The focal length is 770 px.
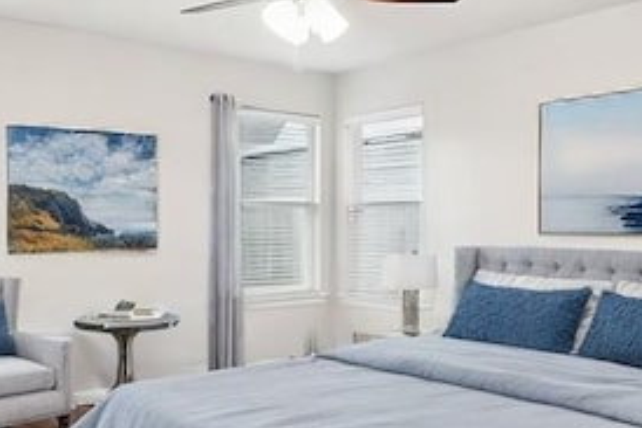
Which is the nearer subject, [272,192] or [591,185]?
[591,185]

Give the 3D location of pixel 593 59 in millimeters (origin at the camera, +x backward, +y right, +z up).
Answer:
(-4707, 1692, 953)

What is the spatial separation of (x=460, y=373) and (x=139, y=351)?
2960 mm

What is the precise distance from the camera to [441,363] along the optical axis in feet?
11.9

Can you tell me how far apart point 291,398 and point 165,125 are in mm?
3219

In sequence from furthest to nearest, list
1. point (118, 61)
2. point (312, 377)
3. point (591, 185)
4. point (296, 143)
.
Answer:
point (296, 143), point (118, 61), point (591, 185), point (312, 377)

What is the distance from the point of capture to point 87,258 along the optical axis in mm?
5499

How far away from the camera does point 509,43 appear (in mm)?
5243

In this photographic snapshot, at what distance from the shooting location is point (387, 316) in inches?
243

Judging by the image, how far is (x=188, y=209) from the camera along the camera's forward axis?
5.95m

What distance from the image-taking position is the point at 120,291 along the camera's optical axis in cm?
562

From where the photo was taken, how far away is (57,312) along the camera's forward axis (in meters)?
5.37

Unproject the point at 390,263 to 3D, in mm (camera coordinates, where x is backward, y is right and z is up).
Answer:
(-5359, 490, -346)

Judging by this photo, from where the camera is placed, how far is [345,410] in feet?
9.67

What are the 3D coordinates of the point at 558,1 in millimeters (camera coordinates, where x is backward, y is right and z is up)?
(-4476, 1396, 1243)

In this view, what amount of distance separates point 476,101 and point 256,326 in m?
2.51

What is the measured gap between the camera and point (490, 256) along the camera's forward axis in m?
5.15

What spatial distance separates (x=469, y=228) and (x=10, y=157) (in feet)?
10.3

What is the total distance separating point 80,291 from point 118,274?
0.94ft

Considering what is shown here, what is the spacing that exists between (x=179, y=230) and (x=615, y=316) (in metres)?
3.32

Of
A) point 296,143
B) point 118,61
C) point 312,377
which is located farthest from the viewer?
point 296,143

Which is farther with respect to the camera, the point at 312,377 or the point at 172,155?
the point at 172,155
